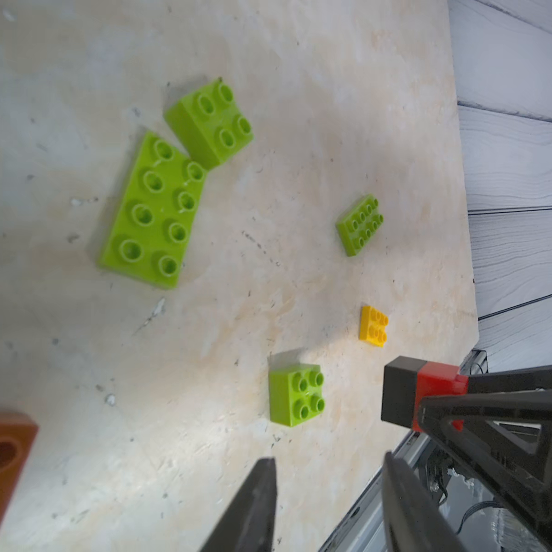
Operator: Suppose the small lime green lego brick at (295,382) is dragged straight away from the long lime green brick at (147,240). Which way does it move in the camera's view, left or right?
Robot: Right.
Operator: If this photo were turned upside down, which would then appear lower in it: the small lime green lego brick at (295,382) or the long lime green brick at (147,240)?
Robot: The long lime green brick.
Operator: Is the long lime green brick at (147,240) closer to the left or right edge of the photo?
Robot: Left.
